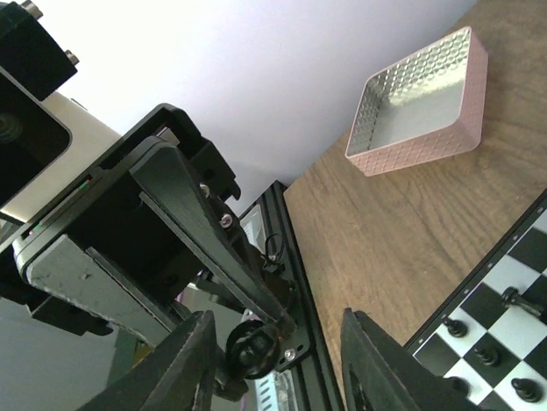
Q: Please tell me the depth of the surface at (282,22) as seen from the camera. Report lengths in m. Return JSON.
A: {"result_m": 0.581}
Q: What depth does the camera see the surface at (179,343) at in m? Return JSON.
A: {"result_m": 0.072}
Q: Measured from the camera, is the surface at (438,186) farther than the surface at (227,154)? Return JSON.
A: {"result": false}
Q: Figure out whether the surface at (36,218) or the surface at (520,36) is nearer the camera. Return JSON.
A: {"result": "surface at (36,218)"}
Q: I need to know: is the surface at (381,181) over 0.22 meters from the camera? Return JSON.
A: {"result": true}
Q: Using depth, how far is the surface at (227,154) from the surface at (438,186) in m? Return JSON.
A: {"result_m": 0.423}
